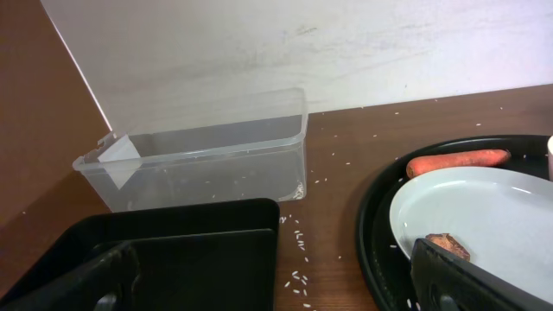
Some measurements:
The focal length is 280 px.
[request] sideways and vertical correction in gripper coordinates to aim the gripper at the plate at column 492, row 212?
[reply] right by 227 mm, then down by 109 mm
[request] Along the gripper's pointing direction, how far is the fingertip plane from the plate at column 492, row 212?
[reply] 166 mm
